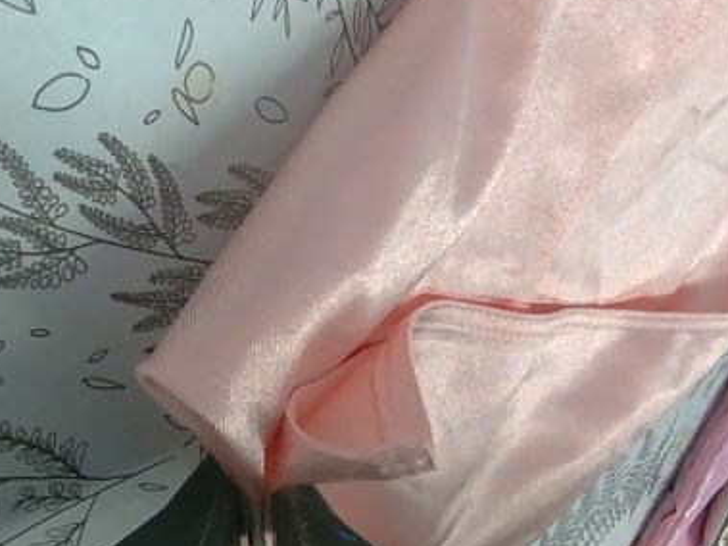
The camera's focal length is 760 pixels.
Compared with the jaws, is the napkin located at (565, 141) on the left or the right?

right

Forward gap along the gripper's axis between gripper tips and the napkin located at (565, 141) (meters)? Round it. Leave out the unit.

0.09

